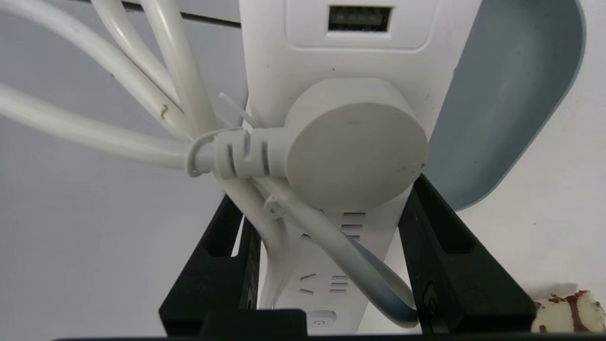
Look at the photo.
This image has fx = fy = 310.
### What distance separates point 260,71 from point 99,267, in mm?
approx. 245 mm

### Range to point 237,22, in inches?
approx. 8.8 in

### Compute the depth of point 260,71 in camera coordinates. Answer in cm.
approx. 8.0 cm

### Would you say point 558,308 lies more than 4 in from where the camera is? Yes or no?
yes

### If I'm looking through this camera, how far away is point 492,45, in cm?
approx. 16.2 cm

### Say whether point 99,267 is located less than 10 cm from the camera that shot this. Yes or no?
no

